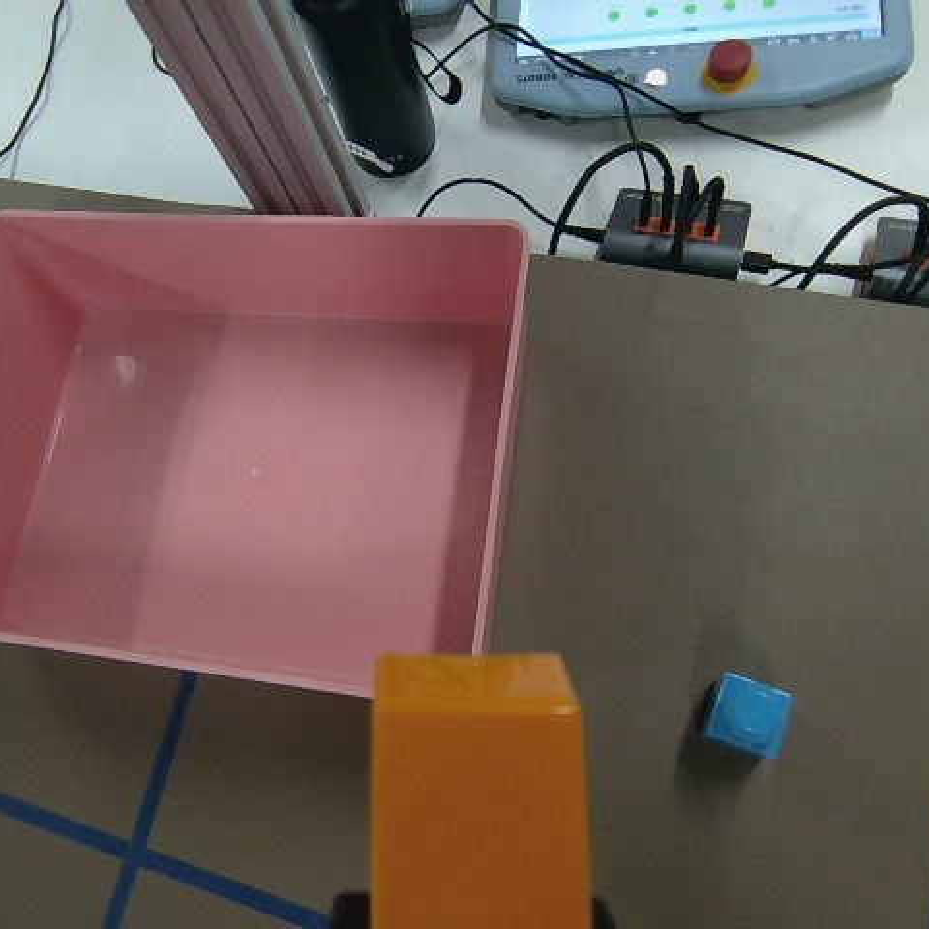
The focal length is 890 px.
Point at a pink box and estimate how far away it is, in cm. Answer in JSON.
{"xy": [211, 444], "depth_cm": 55.9}
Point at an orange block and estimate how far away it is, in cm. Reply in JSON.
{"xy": [479, 798], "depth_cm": 13.7}
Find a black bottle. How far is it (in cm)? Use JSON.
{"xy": [359, 37], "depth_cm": 57.7}
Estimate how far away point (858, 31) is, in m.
0.64
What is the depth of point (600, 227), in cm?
67.1
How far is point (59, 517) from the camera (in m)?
0.57
